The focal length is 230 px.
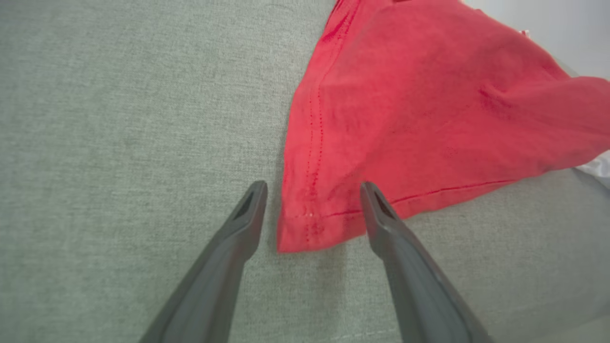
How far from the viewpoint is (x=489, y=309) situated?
12.2 cm

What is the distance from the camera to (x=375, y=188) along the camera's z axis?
0.099 metres

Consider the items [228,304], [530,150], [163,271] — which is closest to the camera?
[228,304]

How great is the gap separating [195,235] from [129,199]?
3.1cm

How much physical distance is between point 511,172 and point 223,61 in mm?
194

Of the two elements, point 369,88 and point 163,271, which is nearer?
point 163,271

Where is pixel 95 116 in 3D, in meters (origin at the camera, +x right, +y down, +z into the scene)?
(-0.098, -0.023, 0.107)

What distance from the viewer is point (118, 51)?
0.127m

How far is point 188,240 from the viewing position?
95 mm

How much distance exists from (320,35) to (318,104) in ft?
0.283

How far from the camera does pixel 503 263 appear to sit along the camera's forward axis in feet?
0.439

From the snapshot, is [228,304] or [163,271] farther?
[163,271]

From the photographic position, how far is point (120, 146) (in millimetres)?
104

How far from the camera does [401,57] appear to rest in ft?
0.403

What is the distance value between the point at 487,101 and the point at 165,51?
20.4cm

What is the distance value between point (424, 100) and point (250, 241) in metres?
0.118

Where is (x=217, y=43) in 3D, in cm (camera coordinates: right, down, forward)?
(-5.4, -7.7, 14.7)

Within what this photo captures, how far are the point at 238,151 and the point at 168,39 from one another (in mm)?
89

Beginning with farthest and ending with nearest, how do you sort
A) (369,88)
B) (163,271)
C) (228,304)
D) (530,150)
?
(530,150) > (369,88) > (163,271) > (228,304)

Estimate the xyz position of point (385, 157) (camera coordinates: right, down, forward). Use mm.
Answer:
(44, -4, 125)

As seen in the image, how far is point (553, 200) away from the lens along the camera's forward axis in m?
0.162

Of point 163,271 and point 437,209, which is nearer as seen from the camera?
point 163,271

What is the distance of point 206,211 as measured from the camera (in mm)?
101
